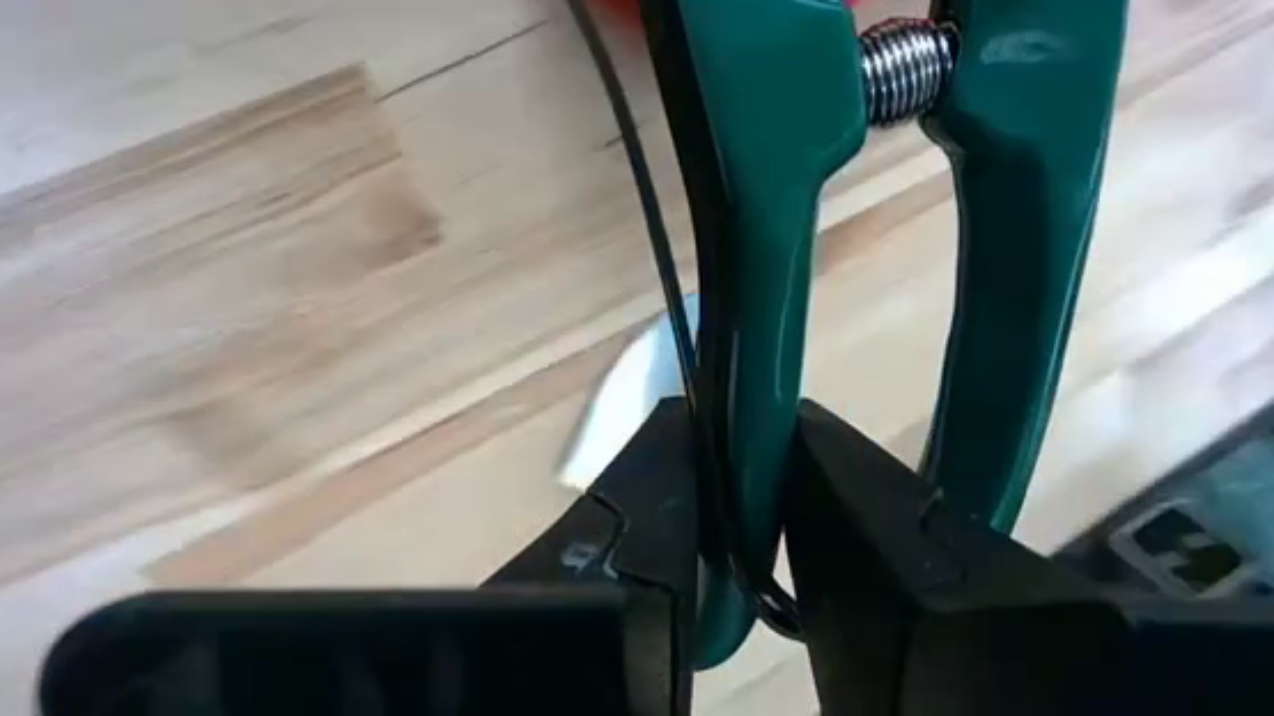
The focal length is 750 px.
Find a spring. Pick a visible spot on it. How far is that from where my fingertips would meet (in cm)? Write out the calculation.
Where the fingertips would meet: pixel (732, 438), depth ≈ 11.0 cm
Spring: pixel (905, 42), depth ≈ 8.4 cm
Forward = object depth − fingertip depth = 8.4 − 11.0 = -2.6 cm
Right of the fingertips ≈ 1.7 cm
Down from the fingertips ≈ -4.9 cm
Straight-line distance = √(forward² + right² + down²) = √((-2.6)² + 1.7² + (-4.9)²) = 5.8 cm
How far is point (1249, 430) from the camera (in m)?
0.42
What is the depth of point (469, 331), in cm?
18.8
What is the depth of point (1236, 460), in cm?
40.9
